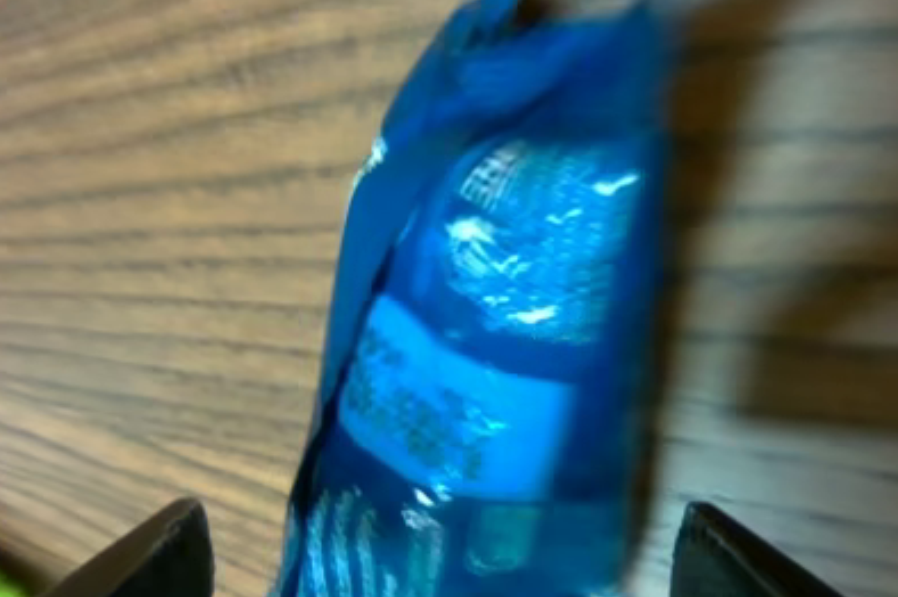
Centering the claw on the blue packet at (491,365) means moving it one centimetre right and two centimetres up.
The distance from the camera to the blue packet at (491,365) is nine centimetres.
